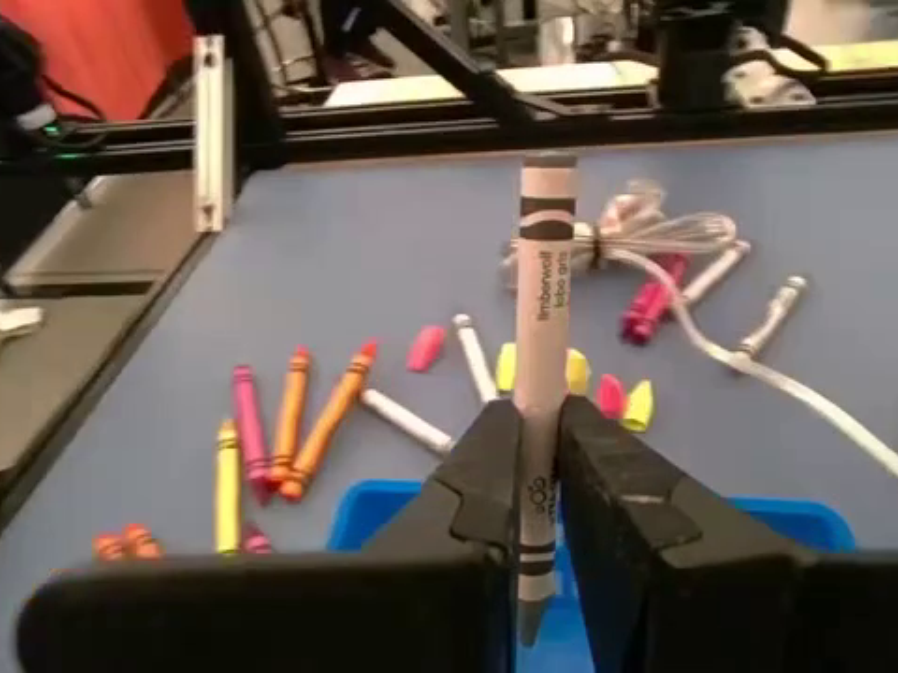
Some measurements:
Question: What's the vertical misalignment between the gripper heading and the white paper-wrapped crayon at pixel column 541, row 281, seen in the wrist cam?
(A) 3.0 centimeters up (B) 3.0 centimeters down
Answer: (A)

